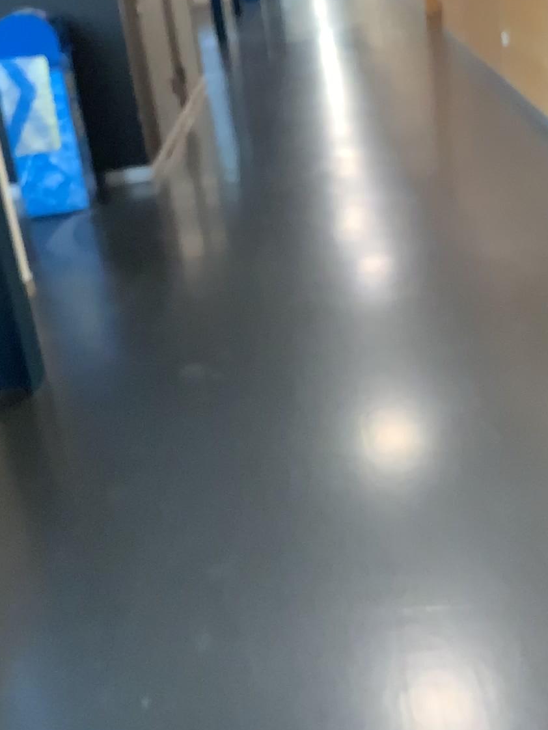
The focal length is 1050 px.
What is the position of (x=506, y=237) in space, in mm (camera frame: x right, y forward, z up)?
(940, 4313, 517)

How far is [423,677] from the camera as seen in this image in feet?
6.80

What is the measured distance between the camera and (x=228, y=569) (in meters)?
2.46

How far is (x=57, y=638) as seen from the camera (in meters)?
2.31

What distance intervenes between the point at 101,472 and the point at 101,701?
0.95 m

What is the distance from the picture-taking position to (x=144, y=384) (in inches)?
137

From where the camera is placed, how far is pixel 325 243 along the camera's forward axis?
4.56 m

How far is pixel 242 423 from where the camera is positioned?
3.14 metres

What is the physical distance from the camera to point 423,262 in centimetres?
418

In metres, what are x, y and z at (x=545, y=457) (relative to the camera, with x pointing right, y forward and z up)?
(0.68, 2.72, -0.23)

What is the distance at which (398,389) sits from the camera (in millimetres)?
3191

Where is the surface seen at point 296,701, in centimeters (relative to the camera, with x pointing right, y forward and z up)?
(4, 205, -63)

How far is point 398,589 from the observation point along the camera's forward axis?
7.61 ft
